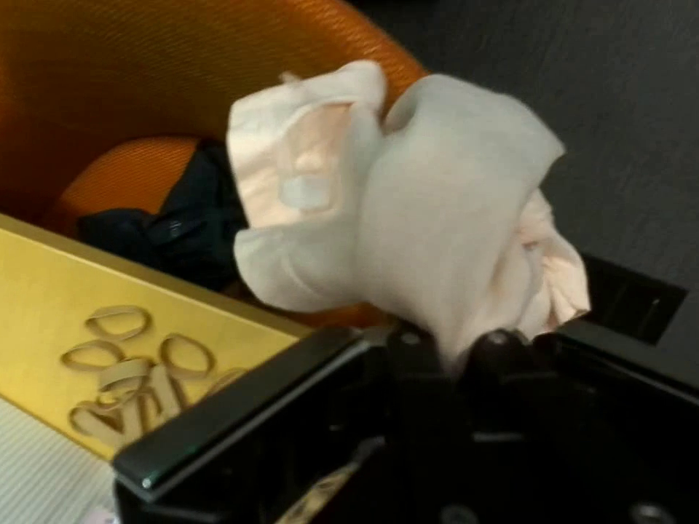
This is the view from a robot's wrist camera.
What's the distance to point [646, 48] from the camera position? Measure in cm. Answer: 106.8
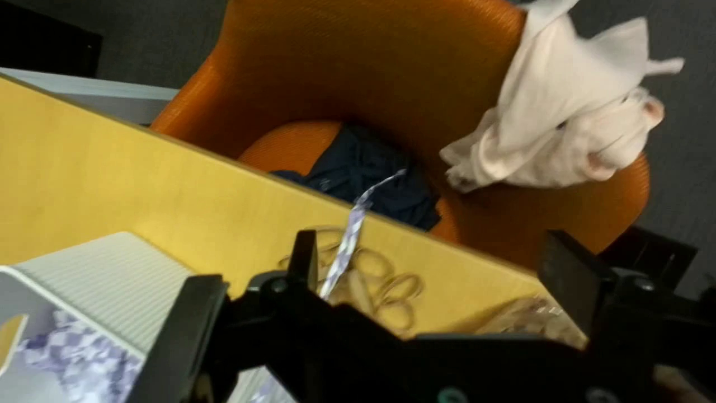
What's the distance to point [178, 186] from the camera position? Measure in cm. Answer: 48.5
